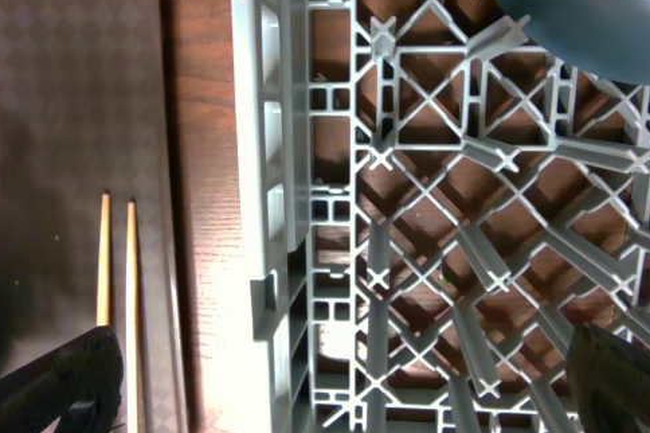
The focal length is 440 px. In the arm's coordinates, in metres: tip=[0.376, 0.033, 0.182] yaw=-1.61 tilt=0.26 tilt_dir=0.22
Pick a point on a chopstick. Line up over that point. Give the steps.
Chopstick: at (102, 304)
Going straight down, the gripper lands at: (370, 205)
Gap right in the picture ≈ -0.189 m
Gap up in the picture ≈ -0.073 m
Picture right, in the arm's axes = (cos(yaw), sin(yaw)) = (cos(-1.61), sin(-1.61)) = (-0.039, -0.999)
Picture up, in the arm's axes = (-sin(yaw), cos(yaw)) = (0.999, -0.039)
Move = gap right × picture right + gap up × picture up = -0.189 × (-0.039, -0.999) + (-0.073) × (0.999, -0.039) = (-0.066, 0.192) m
New position = tip + move = (0.376, 0.033) + (-0.066, 0.192) = (0.310, 0.225) m
Distance to move = √((-0.066)² + 0.192²) = 0.203 m
Lined up to begin with (within 0.02 m)? 0.203 ≥ 0.02, so no
